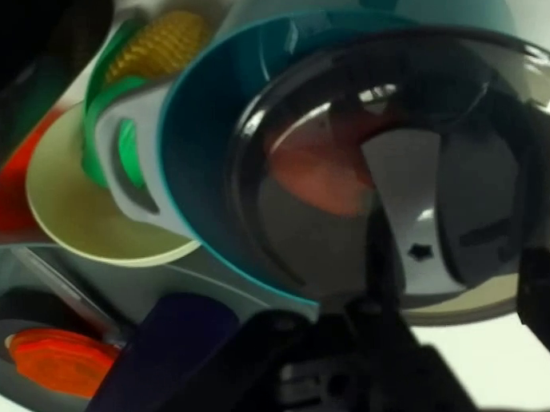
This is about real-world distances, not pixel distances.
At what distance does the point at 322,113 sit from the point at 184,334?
0.201 metres

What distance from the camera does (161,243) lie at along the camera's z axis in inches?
8.97

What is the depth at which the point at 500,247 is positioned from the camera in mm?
160

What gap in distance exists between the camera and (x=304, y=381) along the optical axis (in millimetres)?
116

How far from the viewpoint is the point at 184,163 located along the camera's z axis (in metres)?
0.177

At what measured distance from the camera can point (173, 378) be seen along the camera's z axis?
289 mm

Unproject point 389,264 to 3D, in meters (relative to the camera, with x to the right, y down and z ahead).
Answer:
(0.029, 0.015, 0.146)

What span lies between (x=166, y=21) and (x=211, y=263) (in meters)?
0.103

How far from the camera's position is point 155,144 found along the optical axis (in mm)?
166

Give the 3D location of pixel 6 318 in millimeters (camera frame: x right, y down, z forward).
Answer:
(-150, 63, 352)

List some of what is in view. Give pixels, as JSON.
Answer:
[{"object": "dark see-through lid", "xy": [520, 154]}]

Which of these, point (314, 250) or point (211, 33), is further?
point (211, 33)

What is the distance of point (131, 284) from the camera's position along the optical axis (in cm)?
33.5

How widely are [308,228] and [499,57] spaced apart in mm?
71

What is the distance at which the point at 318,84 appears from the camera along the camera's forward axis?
13.4 centimetres

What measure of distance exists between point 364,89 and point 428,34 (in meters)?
0.019

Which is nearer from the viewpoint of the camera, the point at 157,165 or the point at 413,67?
the point at 413,67
